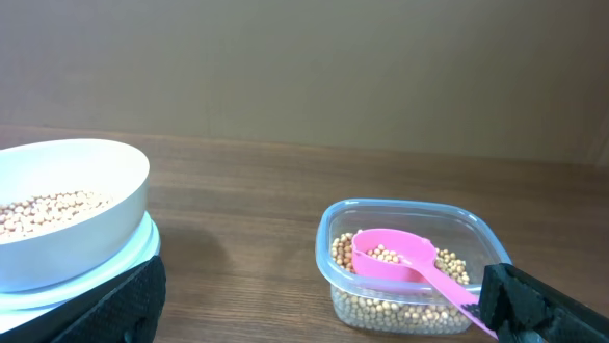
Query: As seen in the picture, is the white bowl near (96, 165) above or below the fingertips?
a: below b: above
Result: b
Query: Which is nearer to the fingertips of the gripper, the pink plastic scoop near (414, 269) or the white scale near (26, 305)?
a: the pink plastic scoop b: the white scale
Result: a
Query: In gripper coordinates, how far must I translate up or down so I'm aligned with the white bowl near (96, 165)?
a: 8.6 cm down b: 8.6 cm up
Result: a
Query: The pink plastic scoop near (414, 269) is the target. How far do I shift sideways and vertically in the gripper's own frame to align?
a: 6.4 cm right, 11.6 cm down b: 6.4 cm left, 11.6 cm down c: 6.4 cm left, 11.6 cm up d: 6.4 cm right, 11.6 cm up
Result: a
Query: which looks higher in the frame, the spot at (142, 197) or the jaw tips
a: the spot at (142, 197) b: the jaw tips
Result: a
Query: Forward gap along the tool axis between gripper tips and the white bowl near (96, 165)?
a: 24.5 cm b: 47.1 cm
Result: a
